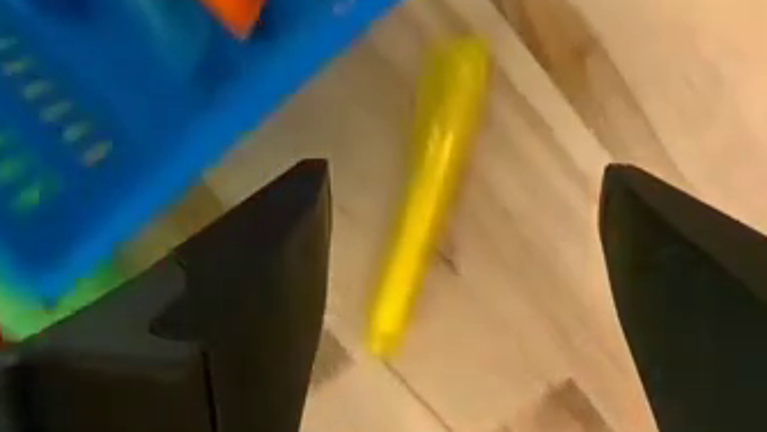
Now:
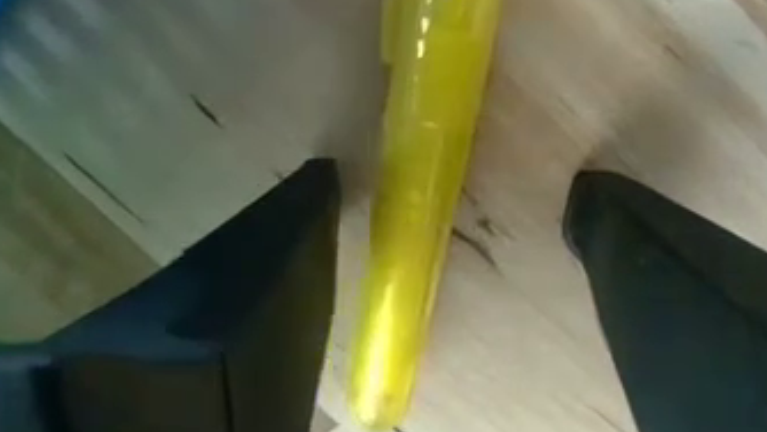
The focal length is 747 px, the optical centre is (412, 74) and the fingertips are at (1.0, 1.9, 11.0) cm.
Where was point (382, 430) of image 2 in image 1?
[383, 363]
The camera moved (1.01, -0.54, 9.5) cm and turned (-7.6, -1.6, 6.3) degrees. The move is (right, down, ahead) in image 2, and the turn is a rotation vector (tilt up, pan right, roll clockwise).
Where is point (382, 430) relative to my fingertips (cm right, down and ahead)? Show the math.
In image 1: (383, 363)
Lens distortion: small
With the camera's turn undone = (383, 363) rotated by (7.6, 1.6, -6.3) degrees = (430, 254)
Shift in y = 254 - 430 = -176 px
Pixels from centre = 254 - 74 = 180 px
Depth = (focal length * move down - pixels from centre * move ahead) / shift = (747 * (-0.54) - 180 * 9.5) / (-176) = (-403.38 - 1710) / (-176) = -2113.38 / (-176) = 12.0 cm
Right of the camera = (x - centre x) * depth / focal length = (382 - 412) * 12.0 / 747 = -0.5 cm
Down from the camera = (y - centre y) * depth / focal length = (430 - 74) * 12.0 / 747 = 5.7 cm
From the fingertips = (right, down, depth) - fingertips = (-0.5, 5.7, 12.0) - (1.0, 1.9, 11.0) = (-1.5, 3.8, 1.0) cm
Would the fingertips close on that exact spot? no
